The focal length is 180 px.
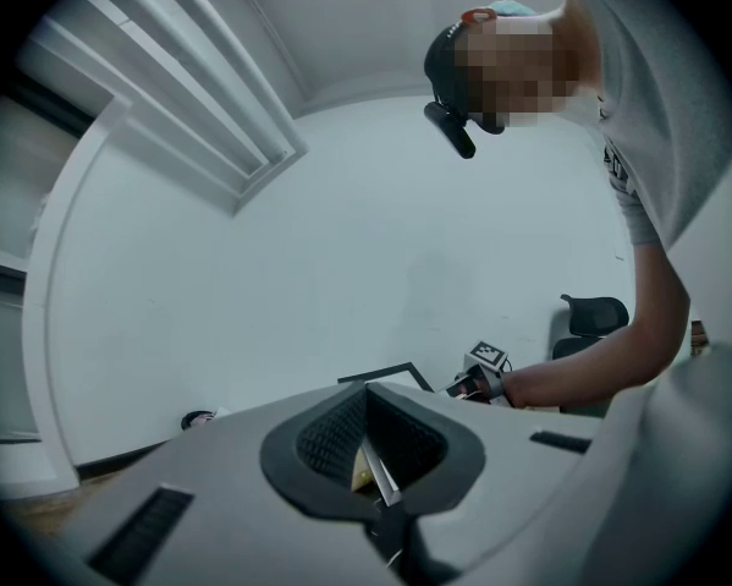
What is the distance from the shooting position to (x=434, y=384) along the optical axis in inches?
24.96

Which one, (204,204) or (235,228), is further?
(235,228)

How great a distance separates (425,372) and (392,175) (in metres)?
0.92

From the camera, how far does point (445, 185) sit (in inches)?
30.02

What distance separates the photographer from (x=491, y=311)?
0.63 m

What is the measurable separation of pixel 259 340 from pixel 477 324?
3.298ft

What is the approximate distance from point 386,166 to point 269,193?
75.1cm

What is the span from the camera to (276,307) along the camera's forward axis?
864 mm

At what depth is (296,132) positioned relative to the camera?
2.840 ft

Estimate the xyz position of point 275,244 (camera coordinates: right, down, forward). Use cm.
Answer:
(-49.4, -26.9, 93.7)

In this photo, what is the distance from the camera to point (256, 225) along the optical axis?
1.01 metres

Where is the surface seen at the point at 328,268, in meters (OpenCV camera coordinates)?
(-0.173, -0.112, 0.830)

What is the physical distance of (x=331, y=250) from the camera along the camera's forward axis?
843mm

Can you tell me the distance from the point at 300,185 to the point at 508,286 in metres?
1.19

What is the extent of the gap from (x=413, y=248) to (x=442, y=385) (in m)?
0.56

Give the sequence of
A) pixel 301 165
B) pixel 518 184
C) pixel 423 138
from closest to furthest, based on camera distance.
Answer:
1. pixel 518 184
2. pixel 423 138
3. pixel 301 165

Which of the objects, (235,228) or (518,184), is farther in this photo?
(235,228)

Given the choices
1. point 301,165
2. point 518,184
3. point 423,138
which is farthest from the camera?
point 301,165

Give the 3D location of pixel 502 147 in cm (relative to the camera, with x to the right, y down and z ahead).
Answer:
(74.7, -80.4, 71.9)

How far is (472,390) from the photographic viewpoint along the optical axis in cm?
25.5

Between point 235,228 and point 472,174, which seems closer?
point 472,174

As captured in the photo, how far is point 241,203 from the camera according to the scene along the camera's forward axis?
1104 millimetres

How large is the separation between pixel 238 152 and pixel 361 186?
38.45 inches
